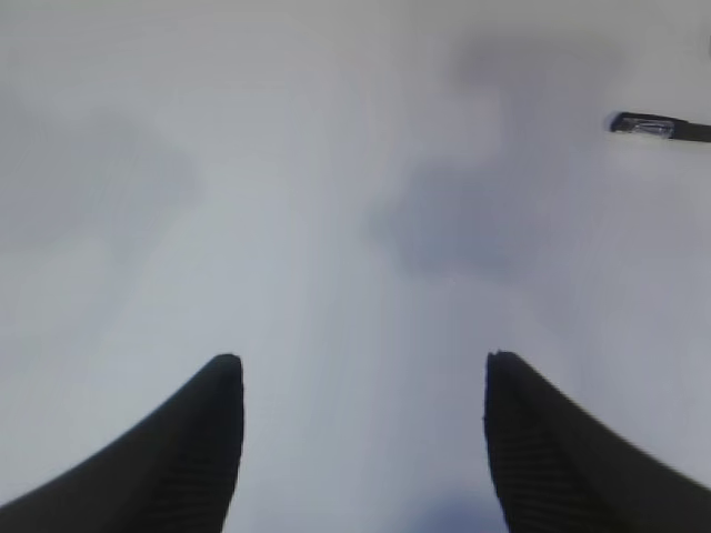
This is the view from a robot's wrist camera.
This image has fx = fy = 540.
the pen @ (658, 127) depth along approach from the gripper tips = 0.239 m
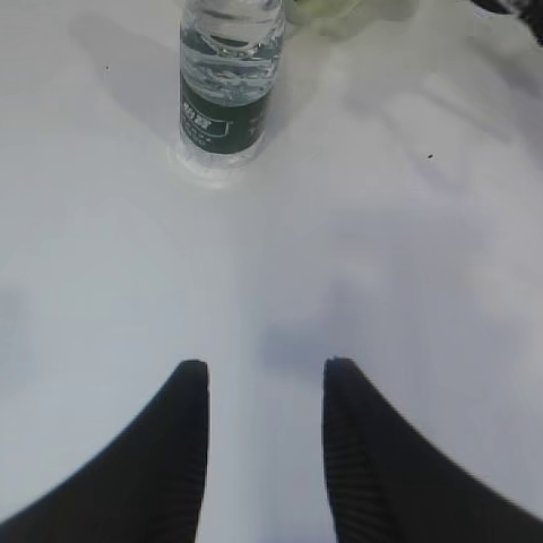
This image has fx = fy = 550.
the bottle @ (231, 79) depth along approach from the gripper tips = 0.221 m
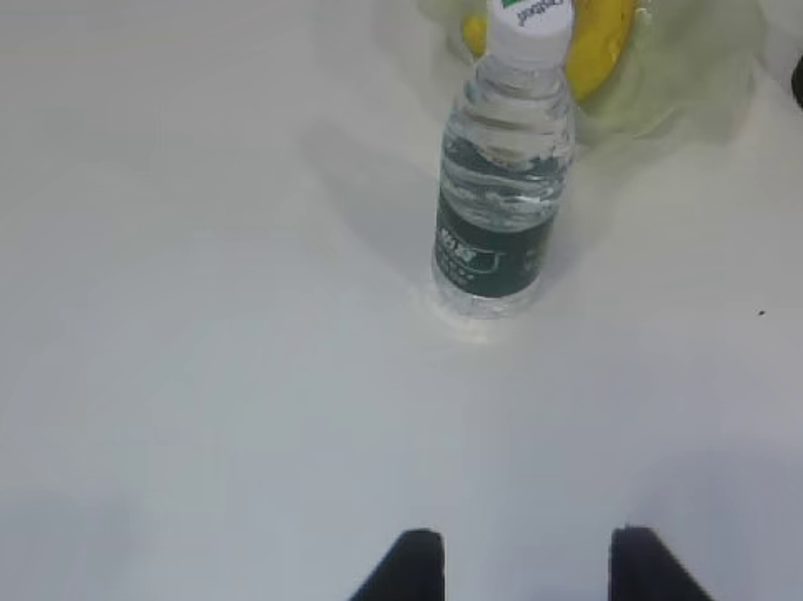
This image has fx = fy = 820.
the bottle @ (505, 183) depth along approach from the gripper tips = 0.256 m
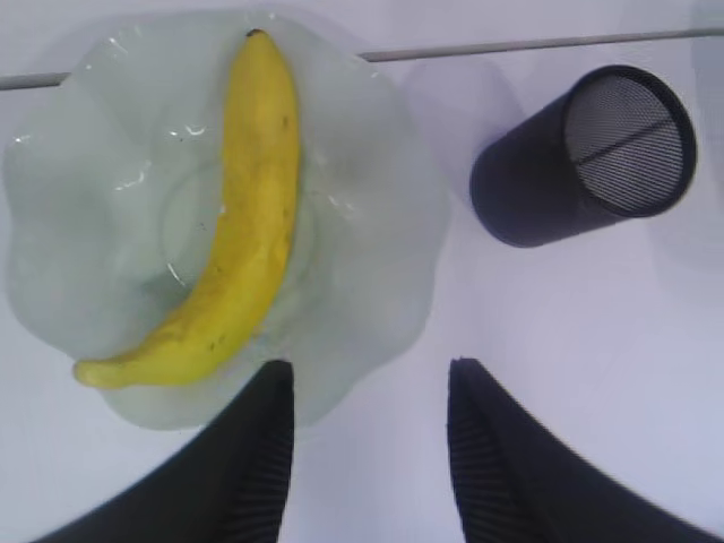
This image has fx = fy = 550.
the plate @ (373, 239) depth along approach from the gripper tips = 0.196 m
